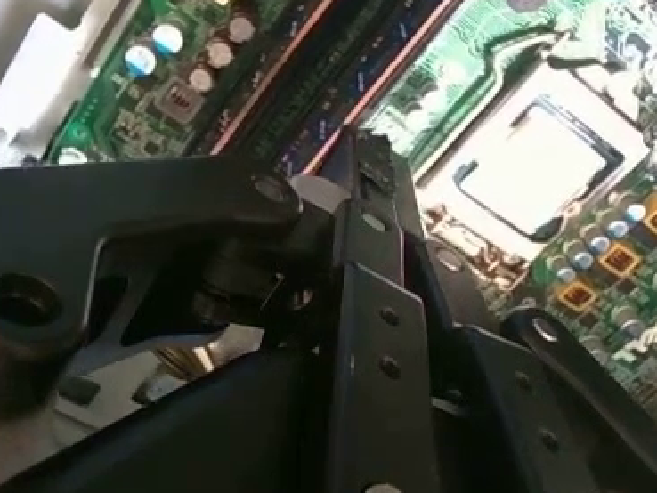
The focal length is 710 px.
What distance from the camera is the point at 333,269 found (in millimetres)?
103

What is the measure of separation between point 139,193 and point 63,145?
0.429 feet

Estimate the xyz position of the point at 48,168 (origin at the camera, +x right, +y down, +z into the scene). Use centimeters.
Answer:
(-3.5, -1.0, 8.9)

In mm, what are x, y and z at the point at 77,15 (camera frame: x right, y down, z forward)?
(-73, -68, 203)

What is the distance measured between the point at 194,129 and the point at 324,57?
0.146ft

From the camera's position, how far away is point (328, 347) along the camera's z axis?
0.085 meters

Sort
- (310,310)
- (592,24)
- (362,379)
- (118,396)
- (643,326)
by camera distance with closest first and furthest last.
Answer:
(362,379), (310,310), (592,24), (643,326), (118,396)

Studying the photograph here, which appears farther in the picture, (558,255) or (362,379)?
(558,255)

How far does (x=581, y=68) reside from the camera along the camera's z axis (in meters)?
0.192

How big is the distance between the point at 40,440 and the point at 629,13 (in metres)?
0.179

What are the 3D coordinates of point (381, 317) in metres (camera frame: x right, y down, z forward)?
(0.007, 0.009, 0.091)

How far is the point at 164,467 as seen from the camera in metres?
0.066

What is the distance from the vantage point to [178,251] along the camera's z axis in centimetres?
9.9

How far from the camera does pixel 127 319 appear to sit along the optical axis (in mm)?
99

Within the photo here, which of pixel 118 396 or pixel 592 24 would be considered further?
pixel 118 396

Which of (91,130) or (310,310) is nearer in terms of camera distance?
(310,310)

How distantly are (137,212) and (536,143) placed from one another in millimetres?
144

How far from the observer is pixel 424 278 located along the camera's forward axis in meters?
0.119

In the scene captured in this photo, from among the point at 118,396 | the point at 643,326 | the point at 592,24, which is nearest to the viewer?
the point at 592,24

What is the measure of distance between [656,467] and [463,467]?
30 millimetres

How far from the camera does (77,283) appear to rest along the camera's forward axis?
7.5 cm

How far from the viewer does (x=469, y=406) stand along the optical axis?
0.299 feet
